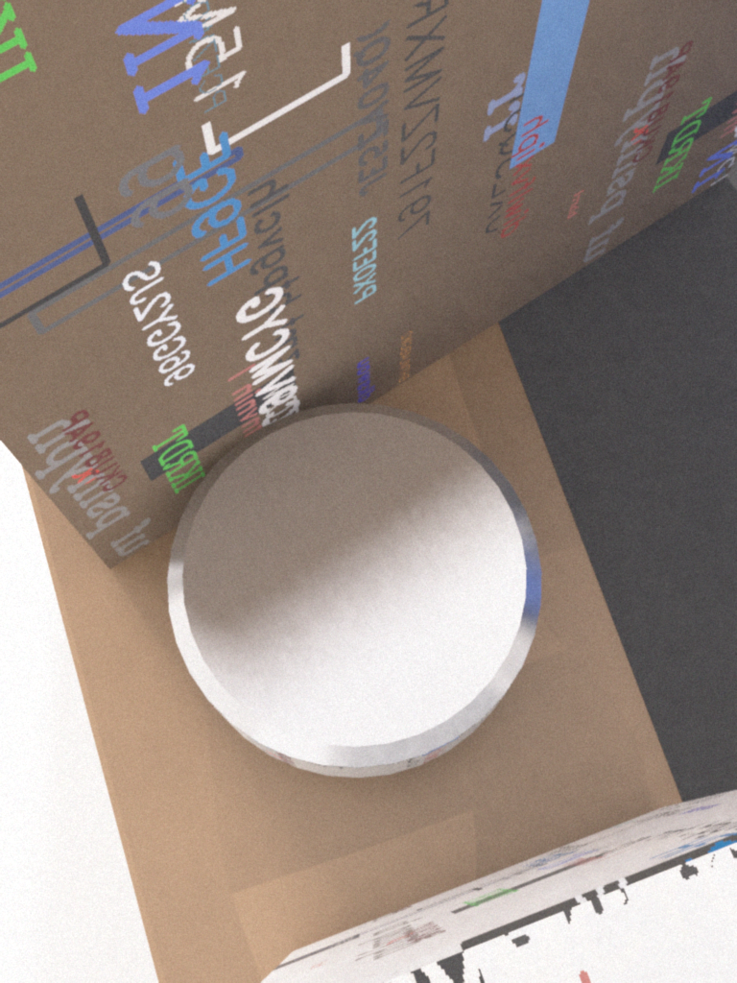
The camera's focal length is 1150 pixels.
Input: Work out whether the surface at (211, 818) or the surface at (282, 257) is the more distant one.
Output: the surface at (211, 818)
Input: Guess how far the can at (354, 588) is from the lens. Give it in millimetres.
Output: ~255 millimeters
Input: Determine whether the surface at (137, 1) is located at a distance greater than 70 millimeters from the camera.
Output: yep
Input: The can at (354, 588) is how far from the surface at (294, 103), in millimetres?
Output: ~114 millimeters
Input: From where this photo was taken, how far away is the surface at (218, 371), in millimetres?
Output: ~235 millimeters
